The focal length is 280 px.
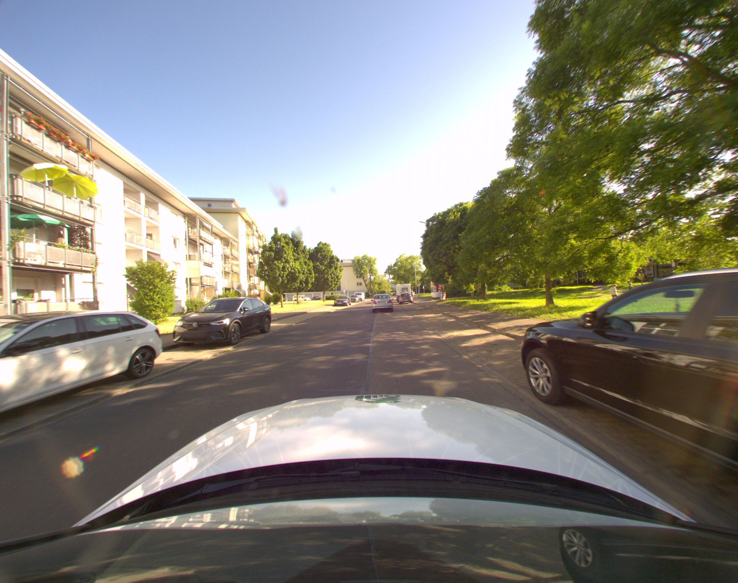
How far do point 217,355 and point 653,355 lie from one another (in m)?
9.30

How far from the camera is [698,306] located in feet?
6.73

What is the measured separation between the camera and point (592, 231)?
8.11m

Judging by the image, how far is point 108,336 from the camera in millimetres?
5187

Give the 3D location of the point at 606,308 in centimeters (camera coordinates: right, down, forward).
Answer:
(239, 19, 284)

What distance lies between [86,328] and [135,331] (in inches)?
38.1

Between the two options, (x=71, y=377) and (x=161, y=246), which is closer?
(x=71, y=377)

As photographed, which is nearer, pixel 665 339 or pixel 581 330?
pixel 665 339

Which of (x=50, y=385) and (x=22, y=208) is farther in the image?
(x=22, y=208)

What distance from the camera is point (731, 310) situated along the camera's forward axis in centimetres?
187

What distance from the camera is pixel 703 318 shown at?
2.05 m

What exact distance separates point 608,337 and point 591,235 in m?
7.34

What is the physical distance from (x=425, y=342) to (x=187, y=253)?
34.0m

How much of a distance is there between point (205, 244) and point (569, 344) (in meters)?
40.3

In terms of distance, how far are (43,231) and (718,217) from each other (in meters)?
29.4

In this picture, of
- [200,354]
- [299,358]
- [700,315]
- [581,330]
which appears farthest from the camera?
[200,354]

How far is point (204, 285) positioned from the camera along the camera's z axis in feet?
111

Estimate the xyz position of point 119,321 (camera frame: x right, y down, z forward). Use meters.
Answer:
(-5.09, 0.63, 5.52)

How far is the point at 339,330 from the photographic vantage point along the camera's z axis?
11.7m

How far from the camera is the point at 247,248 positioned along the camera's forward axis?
184 ft

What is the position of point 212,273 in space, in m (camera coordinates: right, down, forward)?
(-21.56, -2.17, 36.85)

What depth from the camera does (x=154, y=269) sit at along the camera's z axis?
16.4m

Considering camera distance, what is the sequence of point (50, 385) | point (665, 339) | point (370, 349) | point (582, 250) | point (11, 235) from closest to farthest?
point (665, 339)
point (50, 385)
point (370, 349)
point (582, 250)
point (11, 235)
